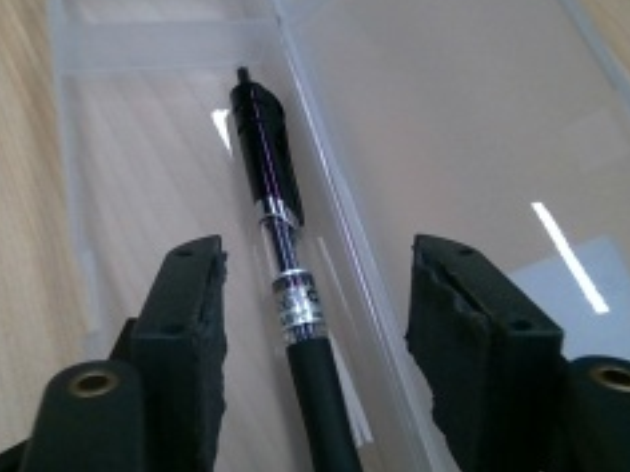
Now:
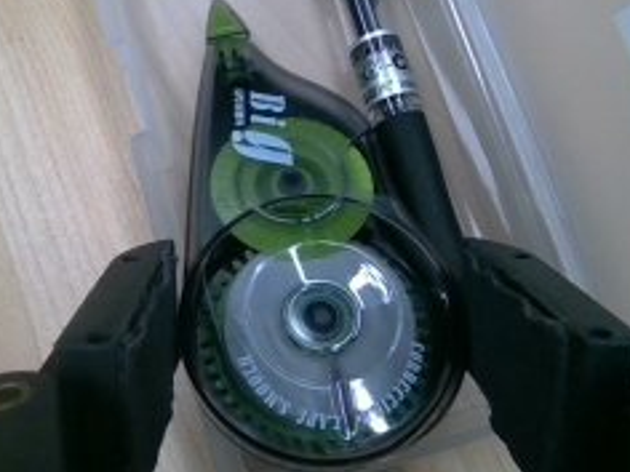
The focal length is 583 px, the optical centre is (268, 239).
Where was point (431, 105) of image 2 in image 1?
[333, 330]
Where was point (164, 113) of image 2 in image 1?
[105, 311]
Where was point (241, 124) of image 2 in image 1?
hidden
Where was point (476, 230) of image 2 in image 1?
[366, 442]
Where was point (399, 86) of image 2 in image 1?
[311, 316]
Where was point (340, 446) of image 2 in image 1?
out of view
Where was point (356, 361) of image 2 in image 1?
out of view
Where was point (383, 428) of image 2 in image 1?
out of view
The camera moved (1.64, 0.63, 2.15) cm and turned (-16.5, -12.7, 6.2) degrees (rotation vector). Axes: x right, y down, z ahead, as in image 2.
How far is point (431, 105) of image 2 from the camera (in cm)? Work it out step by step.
Match in image 1: (333, 330)
Lens distortion: small
With the camera's turn undone = (333, 330) rotated by (16.5, 12.7, -6.2) degrees = (471, 146)
Shift in y = 146 - 105 = 41 px
Pixels from centre = 146 - 239 = -93 px
Depth = (focal length × move down - pixels from centre × move ahead) / shift = (583 × 0.63 - (-93) × 2.15) / 41 = (367.29 - (-199.95)) / 41 = 567.24 / 41 = 13.8 cm
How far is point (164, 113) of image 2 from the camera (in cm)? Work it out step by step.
Match in image 1: (105, 311)
Lens distortion: small
With the camera's turn undone = (105, 311) rotated by (16.5, 12.7, -6.2) degrees = (238, 152)
Shift in x = 238 - 164 = 74 px
Pixels from centre = 238 - 268 = -30 px
Depth = (focal length × move right - pixels from centre × move ahead) / shift = (583 × 1.64 - (-30) × 2.15) / 74 = (956.12 - (-64.5)) / 74 = 1020.62 / 74 = 13.8 cm
